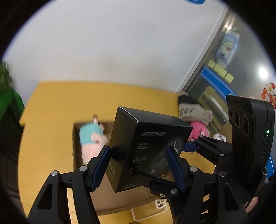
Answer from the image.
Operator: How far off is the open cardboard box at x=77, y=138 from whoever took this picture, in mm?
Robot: Maybe 396 millimeters.
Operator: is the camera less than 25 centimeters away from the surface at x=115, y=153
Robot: yes
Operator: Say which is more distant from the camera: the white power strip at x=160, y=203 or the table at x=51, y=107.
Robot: The table, by depth.
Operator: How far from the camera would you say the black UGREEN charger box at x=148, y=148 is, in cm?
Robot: Around 10 centimeters.
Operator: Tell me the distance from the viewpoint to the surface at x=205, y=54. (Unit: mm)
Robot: Its depth is about 780 millimeters.
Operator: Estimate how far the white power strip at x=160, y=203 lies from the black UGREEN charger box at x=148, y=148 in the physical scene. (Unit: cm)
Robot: ~41 centimeters
